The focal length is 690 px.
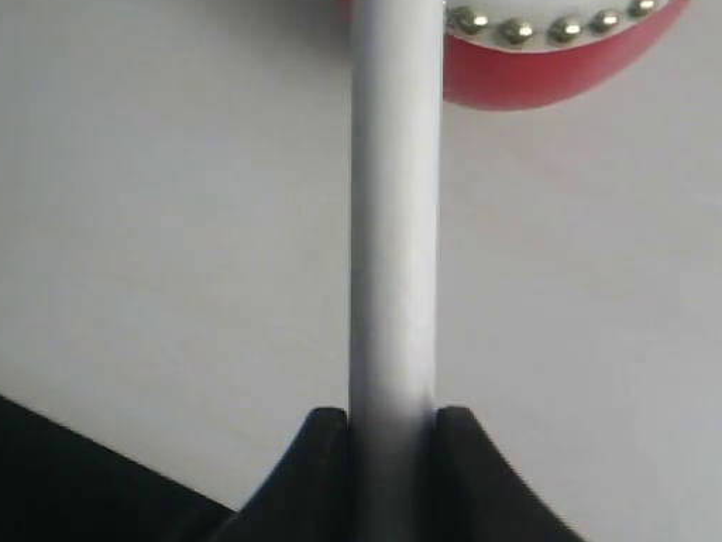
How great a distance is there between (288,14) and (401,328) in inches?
9.41

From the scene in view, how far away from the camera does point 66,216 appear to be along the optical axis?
31.7 centimetres

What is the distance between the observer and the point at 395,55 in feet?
0.331

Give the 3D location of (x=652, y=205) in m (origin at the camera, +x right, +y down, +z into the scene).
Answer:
(0.127, -0.029, 0.300)

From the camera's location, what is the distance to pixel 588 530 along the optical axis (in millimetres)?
305

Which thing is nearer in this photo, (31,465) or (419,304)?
(419,304)

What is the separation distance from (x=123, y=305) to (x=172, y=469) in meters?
0.077

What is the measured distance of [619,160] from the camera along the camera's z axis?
0.984ft

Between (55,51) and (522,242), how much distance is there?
0.728 feet

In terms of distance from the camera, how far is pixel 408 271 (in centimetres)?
10.3

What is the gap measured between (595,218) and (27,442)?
0.271 metres

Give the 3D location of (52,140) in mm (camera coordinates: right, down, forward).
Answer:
(-136, -58, 315)

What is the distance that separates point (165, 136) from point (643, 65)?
0.692ft

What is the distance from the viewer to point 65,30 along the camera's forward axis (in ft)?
1.025

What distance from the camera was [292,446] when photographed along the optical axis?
10.1cm

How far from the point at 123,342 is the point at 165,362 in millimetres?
21

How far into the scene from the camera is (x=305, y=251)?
311 millimetres

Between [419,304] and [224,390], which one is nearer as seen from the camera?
[419,304]

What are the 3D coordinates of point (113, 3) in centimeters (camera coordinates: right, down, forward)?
(-10.8, -11.7, 31.1)

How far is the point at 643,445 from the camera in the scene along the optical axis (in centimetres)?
30.2

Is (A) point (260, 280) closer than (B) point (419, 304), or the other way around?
(B) point (419, 304)
